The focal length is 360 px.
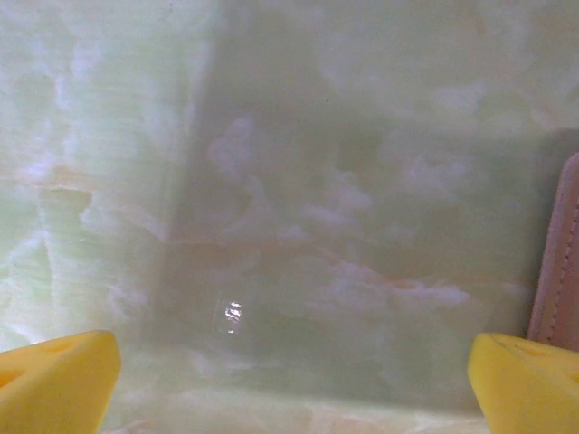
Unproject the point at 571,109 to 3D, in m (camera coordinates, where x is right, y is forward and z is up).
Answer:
(0.065, 0.081, 0.025)

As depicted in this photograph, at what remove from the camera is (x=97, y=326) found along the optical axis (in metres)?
0.10

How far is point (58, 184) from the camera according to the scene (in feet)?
0.32

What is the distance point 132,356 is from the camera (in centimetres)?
10.3

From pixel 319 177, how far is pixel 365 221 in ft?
0.05

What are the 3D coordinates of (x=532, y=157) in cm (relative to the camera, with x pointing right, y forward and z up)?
(5.8, 8.4, 1.4)

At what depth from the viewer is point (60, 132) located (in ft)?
0.31

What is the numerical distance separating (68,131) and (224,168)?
4.3cm

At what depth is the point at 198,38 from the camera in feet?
0.28

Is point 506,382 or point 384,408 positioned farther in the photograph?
point 384,408

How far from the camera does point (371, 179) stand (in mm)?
88

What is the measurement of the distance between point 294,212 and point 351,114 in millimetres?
28

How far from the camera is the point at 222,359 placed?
0.10 meters

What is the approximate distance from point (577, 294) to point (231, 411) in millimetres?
96

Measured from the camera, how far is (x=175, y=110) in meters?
0.09

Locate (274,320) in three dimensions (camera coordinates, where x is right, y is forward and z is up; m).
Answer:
(-0.004, 0.097, -0.028)

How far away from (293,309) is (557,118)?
79mm

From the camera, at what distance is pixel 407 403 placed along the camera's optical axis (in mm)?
97
